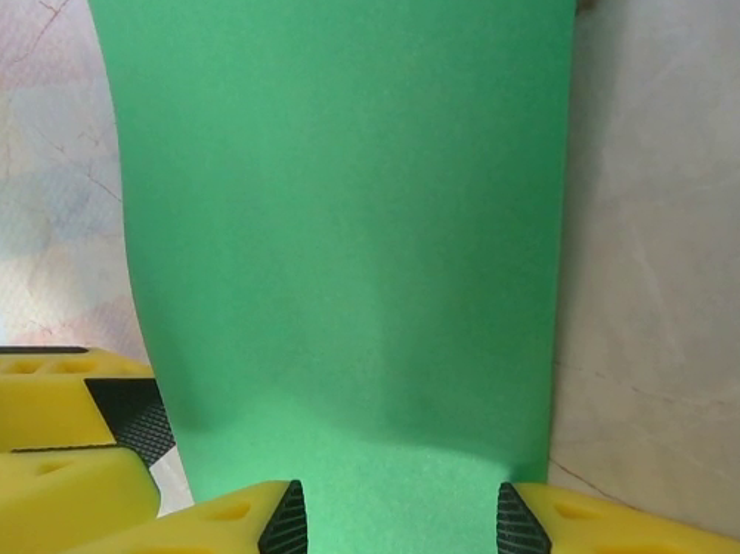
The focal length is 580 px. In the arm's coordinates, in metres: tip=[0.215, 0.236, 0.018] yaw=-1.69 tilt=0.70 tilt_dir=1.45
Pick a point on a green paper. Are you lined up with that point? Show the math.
Green paper: at (340, 104)
Spot straight below the gripper: (438, 477)
Gap right in the image ≈ -0.018 m
Gap up in the image ≈ 0.060 m
Image right, in the arm's axes = (cos(yaw), sin(yaw)) = (cos(-1.69), sin(-1.69)) = (-0.119, -0.993)
Image up, in the arm's axes = (-sin(yaw), cos(yaw)) = (0.993, -0.119)
Move = gap right × image right + gap up × image up = -0.018 × (-0.119, -0.993) + 0.060 × (0.993, -0.119) = (0.062, 0.011) m
Goal = tip + move = (0.215, 0.236) + (0.062, 0.011) = (0.277, 0.247) m
Length of the move = √(0.062² + 0.011²) = 0.063 m
Lined up (within 0.02 m)? 0.063 ≥ 0.02, so no
